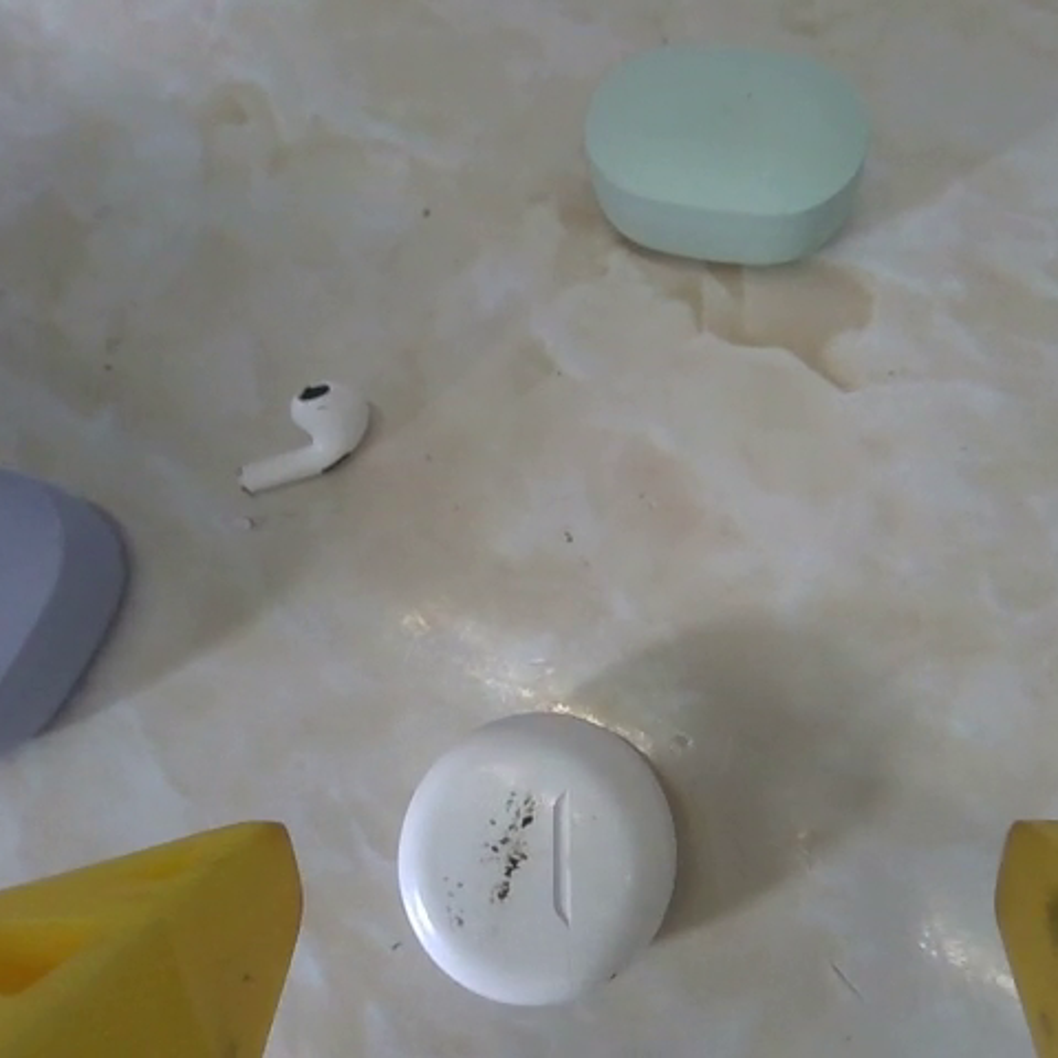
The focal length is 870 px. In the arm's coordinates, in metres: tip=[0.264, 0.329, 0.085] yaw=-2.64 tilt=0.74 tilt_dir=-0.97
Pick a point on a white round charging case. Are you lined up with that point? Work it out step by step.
White round charging case: at (538, 858)
Going straight down, the gripper lands at: (679, 837)
Offset right in the picture ≈ -0.023 m
Offset up in the picture ≈ -0.003 m
Picture right, in the arm's axes = (cos(yaw), sin(yaw)) = (cos(-2.64), sin(-2.64)) = (-0.877, -0.481)
Picture up, in the arm's axes = (-sin(yaw), cos(yaw)) = (0.481, -0.877)
Move = offset right · picture right + offset up · picture up = -0.023 · (-0.877, -0.481) + (-0.003) · (0.481, -0.877) = (0.019, 0.014) m
New position = tip + move = (0.264, 0.329) + (0.019, 0.014) = (0.283, 0.343) m
Distance to move = √(0.019² + 0.014²) = 0.024 m
Lined up (within 0.02 m)? 0.024 ≥ 0.02, so no
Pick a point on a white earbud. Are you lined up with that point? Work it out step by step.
White earbud: at (331, 424)
Going straight down, the gripper lands at: (679, 837)
Offset right in the picture ≈ -0.072 m
Offset up in the picture ≈ 0.083 m
Picture right, in the arm's axes = (cos(yaw), sin(yaw)) = (cos(-2.64), sin(-2.64)) = (-0.877, -0.481)
Picture up, in the arm's axes = (-sin(yaw), cos(yaw)) = (0.481, -0.877)
Move = offset right · picture right + offset up · picture up = -0.072 · (-0.877, -0.481) + 0.083 · (0.481, -0.877) = (0.103, -0.038) m
New position = tip + move = (0.264, 0.329) + (0.103, -0.038) = (0.367, 0.291) m
Distance to move = √(0.103² + (-0.038)²) = 0.110 m
Lined up (within 0.02 m)? 0.110 ≥ 0.02, so no
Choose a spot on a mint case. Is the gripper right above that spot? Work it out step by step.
Mint case: at (726, 155)
Going straight down, the gripper lands at: (679, 837)
Offset right in the picture ≈ 0.013 m
Offset up in the picture ≈ 0.132 m
Picture right, in the arm's axes = (cos(yaw), sin(yaw)) = (cos(-2.64), sin(-2.64)) = (-0.877, -0.481)
Picture up, in the arm's axes = (-sin(yaw), cos(yaw)) = (0.481, -0.877)
Move = offset right · picture right + offset up · picture up = 0.013 · (-0.877, -0.481) + 0.132 · (0.481, -0.877) = (0.052, -0.122) m
New position = tip + move = (0.264, 0.329) + (0.052, -0.122) = (0.316, 0.207) m
Distance to move = √(0.052² + (-0.122)²) = 0.133 m
Lined up (within 0.02 m)? 0.133 ≥ 0.02, so no
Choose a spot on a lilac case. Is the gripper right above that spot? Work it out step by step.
Lilac case: at (16, 600)
Going straight down, the gripper lands at: (679, 837)
Offset right in the picture ≈ -0.122 m
Offset up in the picture ≈ 0.042 m
Picture right, in the arm's axes = (cos(yaw), sin(yaw)) = (cos(-2.64), sin(-2.64)) = (-0.877, -0.481)
Picture up, in the arm's axes = (-sin(yaw), cos(yaw)) = (0.481, -0.877)
Move = offset right · picture right + offset up · picture up = -0.122 · (-0.877, -0.481) + 0.042 · (0.481, -0.877) = (0.127, 0.022) m
New position = tip + move = (0.264, 0.329) + (0.127, 0.022) = (0.391, 0.351) m
Distance to move = √(0.127² + 0.022²) = 0.129 m
Lined up (within 0.02 m)? 0.129 ≥ 0.02, so no
